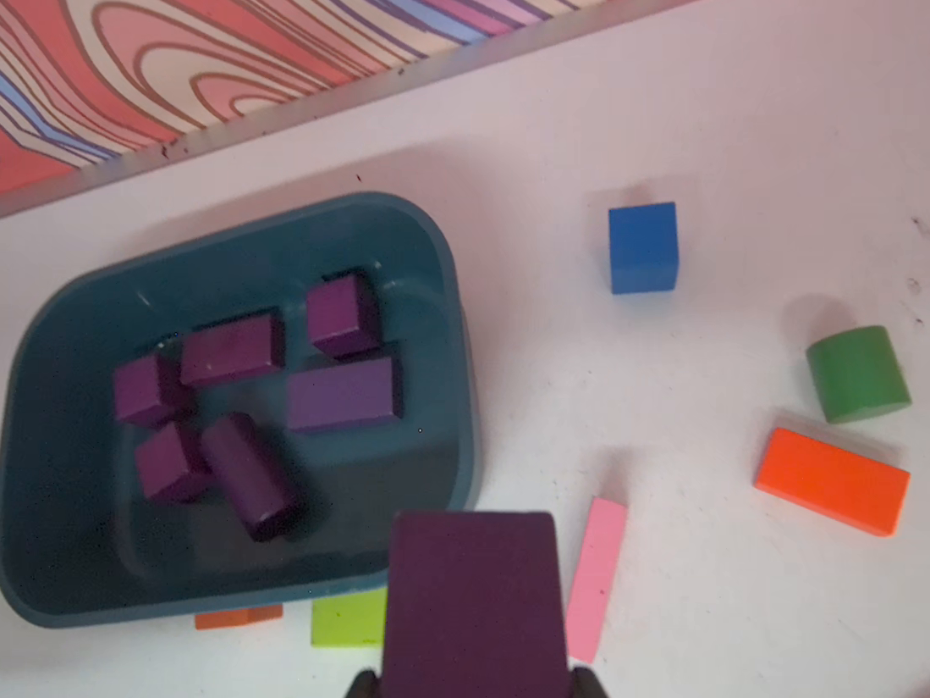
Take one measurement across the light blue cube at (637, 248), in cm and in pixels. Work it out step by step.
Actual span ≈ 3.0 cm
Edges: (609, 250), (677, 246)
Span in pixels = √((677 − 609)² + (250 − 246)²) = 68 px
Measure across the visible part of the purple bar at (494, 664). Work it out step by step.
Actual span ≈ 2.9 cm
Edges: (383, 663), (567, 665)
Span in pixels = √((567 − 383)² + (665 − 663)²) = 184 px
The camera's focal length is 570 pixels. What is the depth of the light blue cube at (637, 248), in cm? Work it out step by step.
Distance = focal length × actual span / span in pixels = 570 × 3.0 / 68 = 25.1 cm
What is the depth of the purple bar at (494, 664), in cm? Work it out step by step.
Distance = focal length × actual span / span in pixels = 570 × 2.9 / 184 = 9.0 cm
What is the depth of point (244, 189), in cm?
37.7
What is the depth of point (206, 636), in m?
0.307
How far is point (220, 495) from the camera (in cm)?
32.2
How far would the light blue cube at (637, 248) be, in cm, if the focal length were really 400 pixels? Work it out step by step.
Distance = focal length × actual span / span in pixels = 400 × 3.0 / 68 = 17.6 cm
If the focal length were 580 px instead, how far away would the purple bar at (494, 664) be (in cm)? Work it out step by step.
Distance = focal length × actual span / span in pixels = 580 × 2.9 / 184 = 9.1 cm
